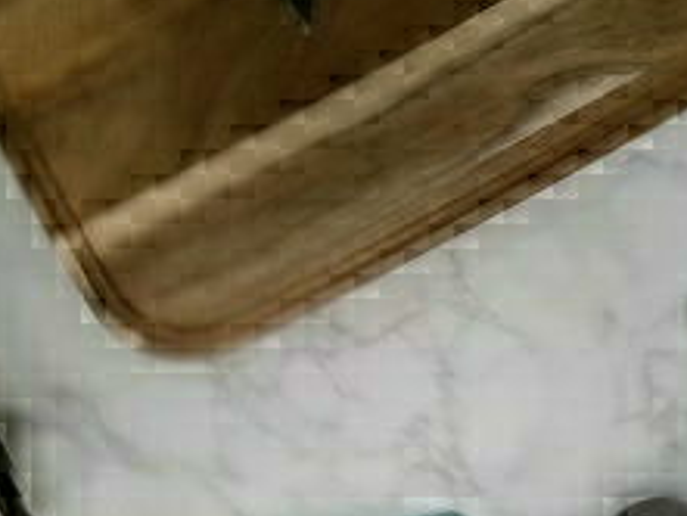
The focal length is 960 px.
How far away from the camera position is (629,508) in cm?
47.8

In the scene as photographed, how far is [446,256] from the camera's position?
479 millimetres

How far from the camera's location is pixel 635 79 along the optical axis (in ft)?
1.523

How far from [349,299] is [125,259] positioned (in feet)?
0.366

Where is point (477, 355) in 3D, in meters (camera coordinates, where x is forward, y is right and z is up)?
(0.479, 0.067, -0.049)

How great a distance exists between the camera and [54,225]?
471 mm

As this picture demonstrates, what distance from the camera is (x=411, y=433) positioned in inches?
18.92

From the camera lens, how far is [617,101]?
18.29 inches

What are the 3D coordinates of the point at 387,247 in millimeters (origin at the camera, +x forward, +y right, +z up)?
(468, 21, 5)

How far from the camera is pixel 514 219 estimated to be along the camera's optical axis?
0.479 metres

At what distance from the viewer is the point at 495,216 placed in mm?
478

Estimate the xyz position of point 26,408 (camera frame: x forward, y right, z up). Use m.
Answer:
(0.487, -0.158, -0.075)

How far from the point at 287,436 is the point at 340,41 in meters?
0.197

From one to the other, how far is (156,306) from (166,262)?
22 mm

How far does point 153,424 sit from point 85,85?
17.2 centimetres

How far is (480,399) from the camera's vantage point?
0.480 metres

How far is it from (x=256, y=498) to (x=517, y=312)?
15.9 cm

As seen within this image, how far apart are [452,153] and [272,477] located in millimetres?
183
